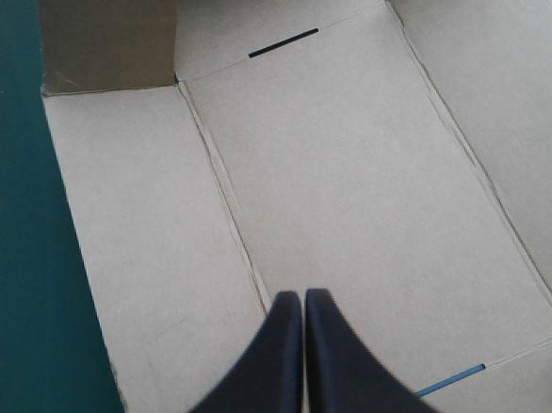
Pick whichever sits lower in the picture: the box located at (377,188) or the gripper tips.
the gripper tips
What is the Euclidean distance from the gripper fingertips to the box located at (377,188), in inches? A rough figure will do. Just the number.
9
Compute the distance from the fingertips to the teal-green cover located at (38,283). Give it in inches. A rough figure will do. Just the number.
12
